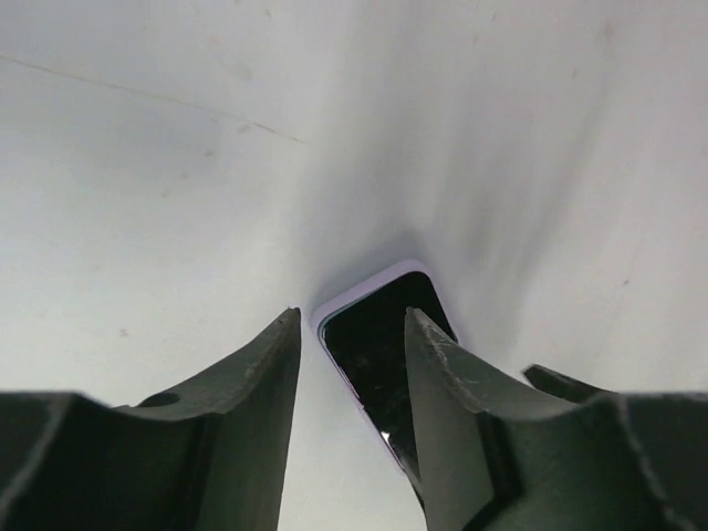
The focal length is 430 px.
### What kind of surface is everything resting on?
A plain whitish surface with small marks

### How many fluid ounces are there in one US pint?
16 fluid ounces

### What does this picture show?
It shows a dark two-fingered gripper positioned around a phone-like slab with a black face and a light purple edge.

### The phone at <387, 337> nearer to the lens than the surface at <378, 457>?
Yes

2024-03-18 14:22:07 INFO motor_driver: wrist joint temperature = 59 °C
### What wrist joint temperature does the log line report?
59 °C

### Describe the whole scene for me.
Two dark gripper fingers reach in from the bottom of the view, on either side of a flat, rounded slab that looks like a phone, with a glossy black face and a pale lilac rim. It lies on a whitish surface with a thin line, a few small marks and soft shadows.

